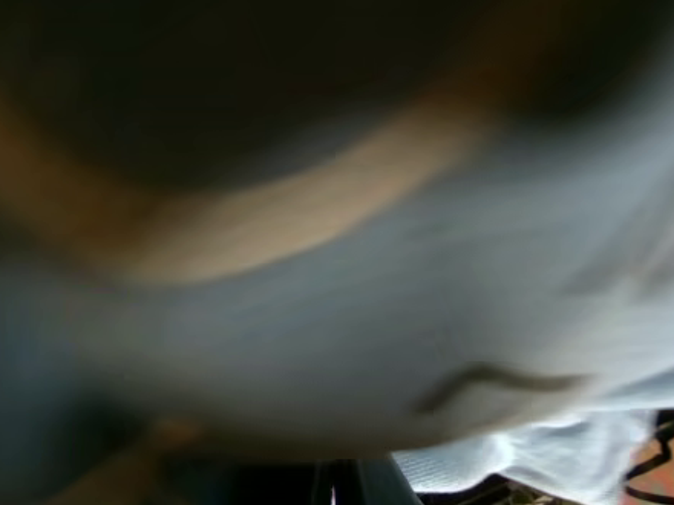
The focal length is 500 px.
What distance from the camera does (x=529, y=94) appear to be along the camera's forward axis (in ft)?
0.22

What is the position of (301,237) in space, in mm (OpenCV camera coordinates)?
(-5, -2, 72)

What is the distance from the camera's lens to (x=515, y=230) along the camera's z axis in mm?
76

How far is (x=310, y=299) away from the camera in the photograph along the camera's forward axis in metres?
0.07

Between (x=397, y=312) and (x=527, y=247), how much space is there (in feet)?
0.07

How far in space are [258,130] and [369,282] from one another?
0.092 feet

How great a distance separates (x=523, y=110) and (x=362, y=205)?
26mm

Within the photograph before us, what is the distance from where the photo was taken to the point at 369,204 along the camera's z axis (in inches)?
2.83

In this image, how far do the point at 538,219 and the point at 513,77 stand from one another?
0.02 metres

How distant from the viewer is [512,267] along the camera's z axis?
0.259 feet

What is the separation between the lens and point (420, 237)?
75 millimetres

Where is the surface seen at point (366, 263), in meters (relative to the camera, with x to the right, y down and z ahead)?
(0.004, 0.002, 0.075)

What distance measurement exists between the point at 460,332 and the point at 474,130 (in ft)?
0.11

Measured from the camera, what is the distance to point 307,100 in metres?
0.06

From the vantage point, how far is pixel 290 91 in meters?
0.06

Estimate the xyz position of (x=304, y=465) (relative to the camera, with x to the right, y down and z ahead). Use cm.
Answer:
(-0.4, 2.9, 6.7)

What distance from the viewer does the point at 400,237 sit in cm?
7.4
